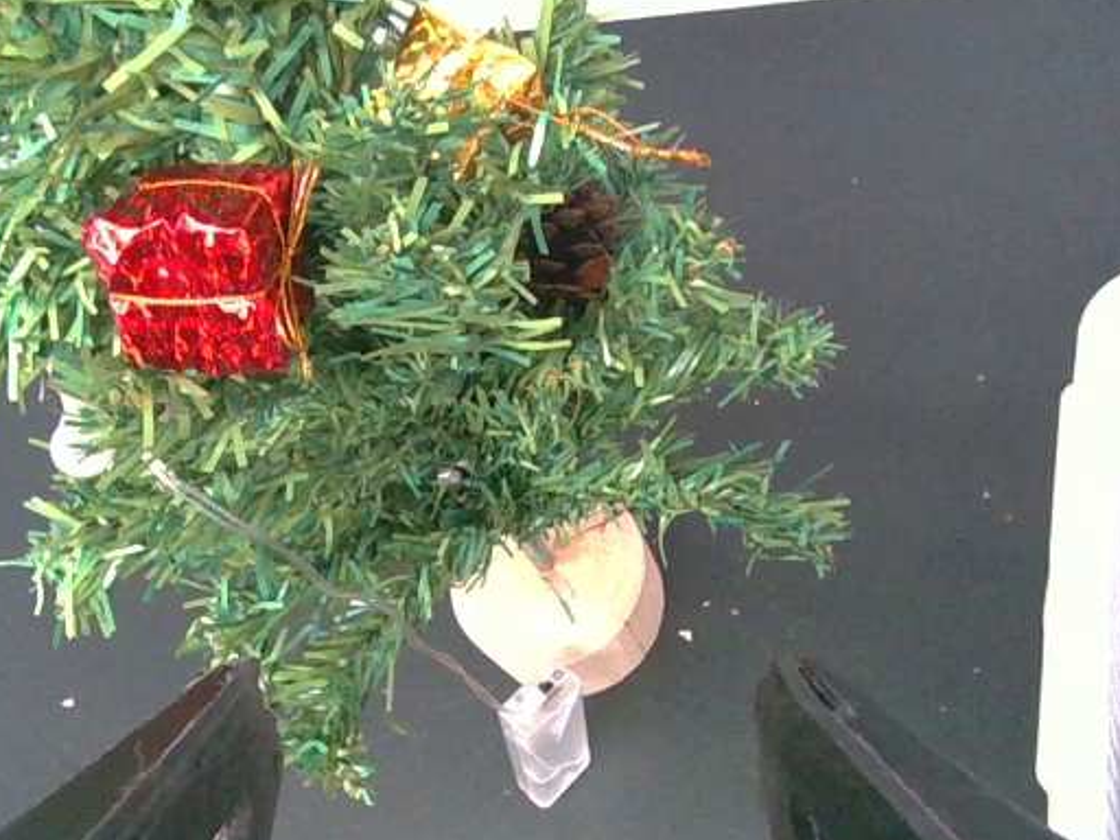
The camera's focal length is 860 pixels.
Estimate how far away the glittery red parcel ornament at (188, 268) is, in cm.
15.8
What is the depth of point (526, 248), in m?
0.202
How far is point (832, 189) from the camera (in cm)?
51.8
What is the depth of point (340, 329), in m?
0.204
